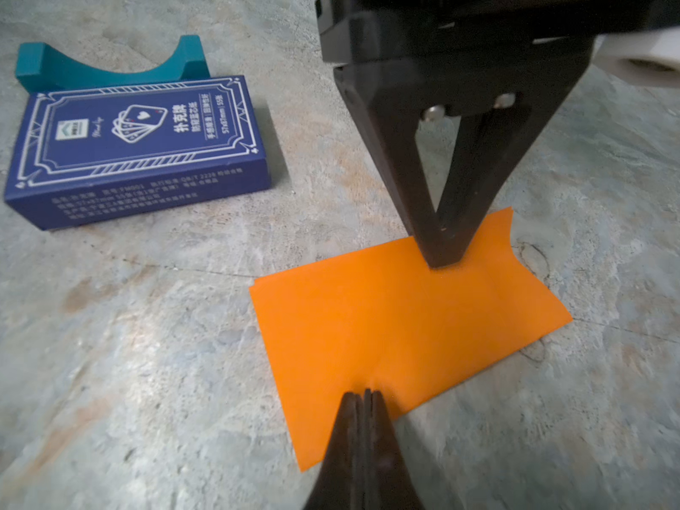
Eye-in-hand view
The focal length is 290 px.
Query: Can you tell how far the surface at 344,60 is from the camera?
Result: In camera coordinates, the surface at 344,60 has a depth of 7.4 centimetres.
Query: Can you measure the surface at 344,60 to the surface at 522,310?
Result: The vector from the surface at 344,60 to the surface at 522,310 has a length of 11.3 centimetres.
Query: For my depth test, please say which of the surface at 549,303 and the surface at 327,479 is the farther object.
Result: Checking the surface at 549,303 against the surface at 327,479, the farther from the camera turns out to be the surface at 549,303.
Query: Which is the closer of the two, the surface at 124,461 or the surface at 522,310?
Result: Comparing how far the surface at 124,461 and the surface at 522,310 are from the camera, the nearer is the surface at 124,461.
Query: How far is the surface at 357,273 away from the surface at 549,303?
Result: The vector from the surface at 357,273 to the surface at 549,303 has a length of 8.6 centimetres.
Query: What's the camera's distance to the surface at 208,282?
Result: Judging by eye, the surface at 208,282 is 11.9 centimetres from the camera.
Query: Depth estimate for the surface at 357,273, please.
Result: Seen from the camera, the surface at 357,273 lies at a depth of 12.1 centimetres.
